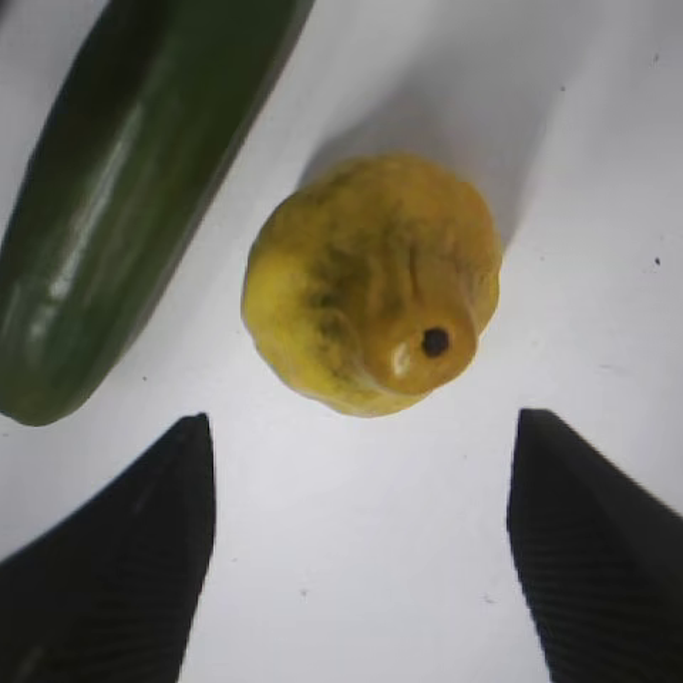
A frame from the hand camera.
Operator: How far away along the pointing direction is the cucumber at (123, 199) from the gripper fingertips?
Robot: Approximately 9.6 cm.
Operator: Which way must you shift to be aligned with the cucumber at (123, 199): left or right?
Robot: Looks like left.
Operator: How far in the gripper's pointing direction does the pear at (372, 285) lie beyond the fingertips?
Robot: 4.7 cm forward.
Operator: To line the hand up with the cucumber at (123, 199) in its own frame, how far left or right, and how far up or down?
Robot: You'd move 6.5 cm left and 2.1 cm up.
